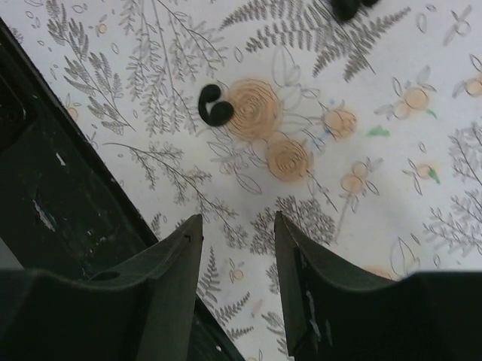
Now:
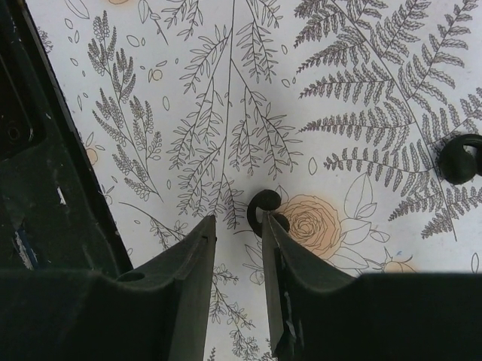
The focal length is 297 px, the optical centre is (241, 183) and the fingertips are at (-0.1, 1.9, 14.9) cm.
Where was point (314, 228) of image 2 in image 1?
[257, 106]
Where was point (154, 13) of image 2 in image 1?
out of view
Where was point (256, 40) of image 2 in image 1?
out of view
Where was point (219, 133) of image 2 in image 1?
[160, 56]
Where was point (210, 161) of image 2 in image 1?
[160, 82]
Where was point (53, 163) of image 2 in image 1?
[47, 133]
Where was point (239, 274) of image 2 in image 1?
[211, 171]
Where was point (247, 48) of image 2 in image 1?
out of view
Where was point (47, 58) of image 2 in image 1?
[21, 48]
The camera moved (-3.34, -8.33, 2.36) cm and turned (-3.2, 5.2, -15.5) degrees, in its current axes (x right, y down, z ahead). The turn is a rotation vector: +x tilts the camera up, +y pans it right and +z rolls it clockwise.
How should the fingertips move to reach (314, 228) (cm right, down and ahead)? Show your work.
Same point in image 1: (257, 106)
Lens distortion: small
Without the rotation = (257, 106) rotated by (3.2, -5.2, 15.5) degrees = (253, 92)
Disparity in y = 92 - 228 = -136 px
Pixels from centre = 92 - 183 = -91 px
Depth = (focal length * move down - pixels from centre * move ahead) / disparity = (297 * (-8.33) - (-91) * 2.36) / (-136) = (-2474.01 - (-214.76)) / (-136) = -2259.25 / (-136) = 16.6 cm
Right of the camera = (x - centre x) * depth / focal length = (314 - 241) * 16.6 / 297 = 4.1 cm
Down from the camera = (y - centre y) * depth / focal length = (228 - 183) * 16.6 / 297 = 2.5 cm
Offset = (right, down, depth) - fingertips = (4.1, 2.5, 16.6) - (-0.1, 1.9, 14.9) = (4.2, 0.6, 1.7) cm
Between the fingers? maybe
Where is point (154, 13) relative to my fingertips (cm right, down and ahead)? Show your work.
Same point in image 1: out of view, so can't triangulate
Estimated depth: about 16.2 cm
Right of the camera = (x - centre x) * depth / focal length = (154 - 241) * 16.2 / 297 = -4.7 cm
Down from the camera = (y - centre y) * depth / focal length = (13 - 183) * 16.2 / 297 = -9.3 cm
Offset = (right, down, depth) - fingertips = (-4.7, -9.3, 16.2) - (-0.1, 1.9, 14.9) = (-4.6, -11.2, 1.3) cm
Between the fingers? no
